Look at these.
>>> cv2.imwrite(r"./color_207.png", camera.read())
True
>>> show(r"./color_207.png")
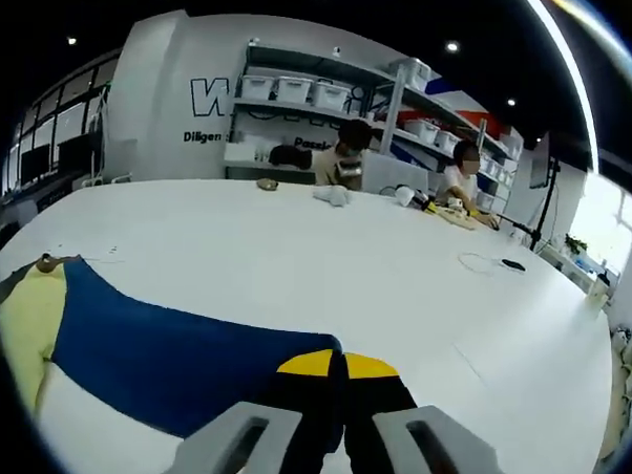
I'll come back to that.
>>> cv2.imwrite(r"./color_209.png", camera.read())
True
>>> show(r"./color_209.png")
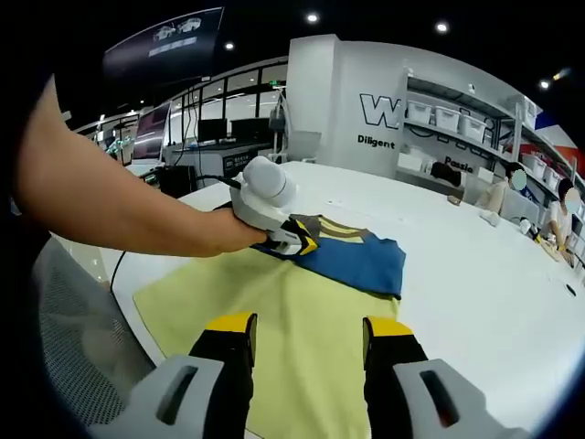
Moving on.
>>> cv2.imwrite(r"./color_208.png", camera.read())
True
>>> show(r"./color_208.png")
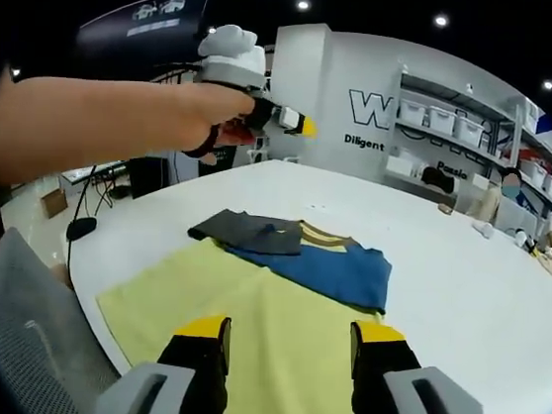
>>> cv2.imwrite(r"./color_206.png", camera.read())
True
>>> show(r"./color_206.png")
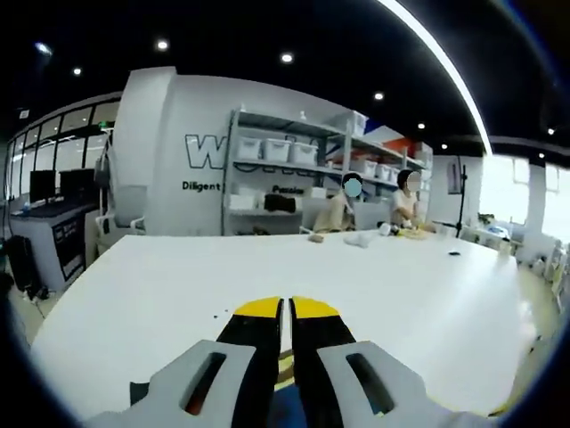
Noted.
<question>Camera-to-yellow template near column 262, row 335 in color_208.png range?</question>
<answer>21.1 cm.</answer>
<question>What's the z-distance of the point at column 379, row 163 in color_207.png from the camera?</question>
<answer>103.7 cm.</answer>
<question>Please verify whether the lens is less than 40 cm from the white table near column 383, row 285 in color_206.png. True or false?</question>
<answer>False.</answer>
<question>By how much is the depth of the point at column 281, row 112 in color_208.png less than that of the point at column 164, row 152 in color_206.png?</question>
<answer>174.8 cm.</answer>
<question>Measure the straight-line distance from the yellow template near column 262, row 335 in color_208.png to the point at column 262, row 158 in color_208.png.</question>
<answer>256.0 cm.</answer>
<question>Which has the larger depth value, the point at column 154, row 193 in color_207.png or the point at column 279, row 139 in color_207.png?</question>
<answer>The point at column 279, row 139 in color_207.png.</answer>
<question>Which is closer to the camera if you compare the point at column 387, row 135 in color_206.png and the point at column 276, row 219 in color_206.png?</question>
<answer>The point at column 276, row 219 in color_206.png.</answer>
